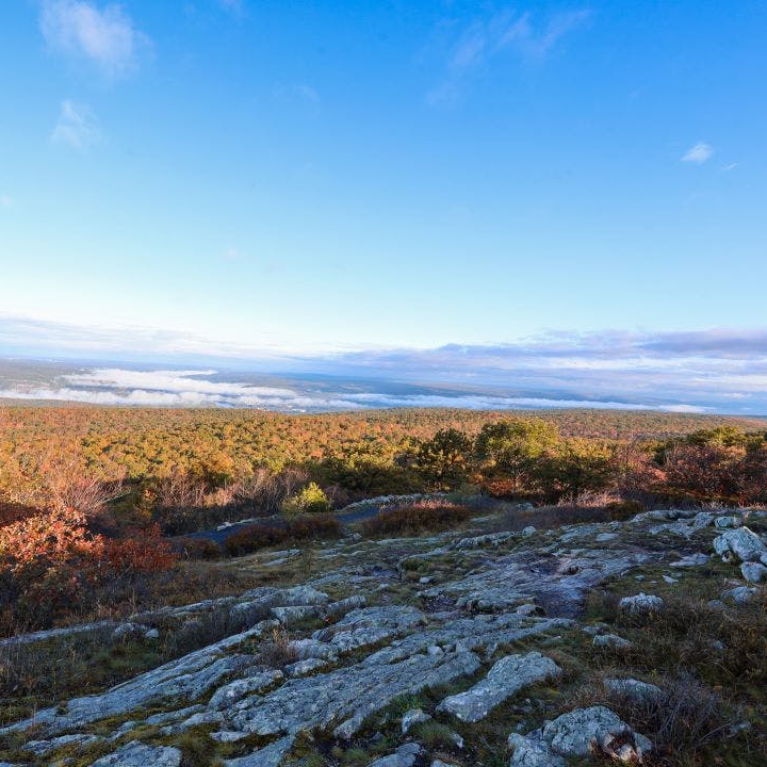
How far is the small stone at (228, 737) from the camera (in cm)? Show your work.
Edges: (209, 735), (247, 735)
Actual size ≈ 36.1 cm
Apparent size = 247 - 209 = 38 px
Focal length ≈ 460 px
Depth = focal length × actual size / apparent size = 460 × 36.1 / 38 = 437.0 cm
